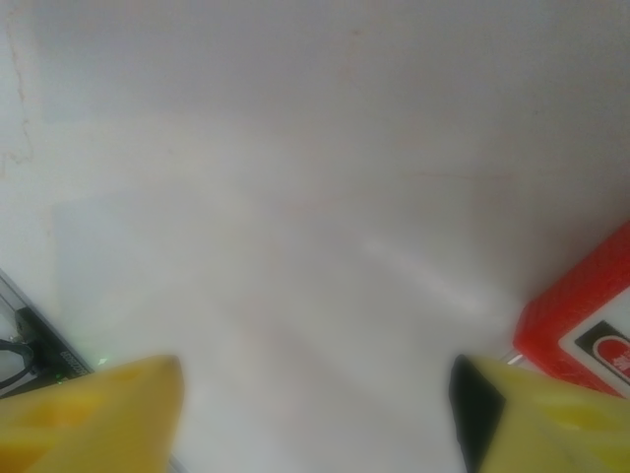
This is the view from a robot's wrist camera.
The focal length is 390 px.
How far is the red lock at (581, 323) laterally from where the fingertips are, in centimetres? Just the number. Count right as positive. 5.7
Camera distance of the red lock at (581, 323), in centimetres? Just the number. 8.3
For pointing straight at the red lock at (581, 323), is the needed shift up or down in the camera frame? up
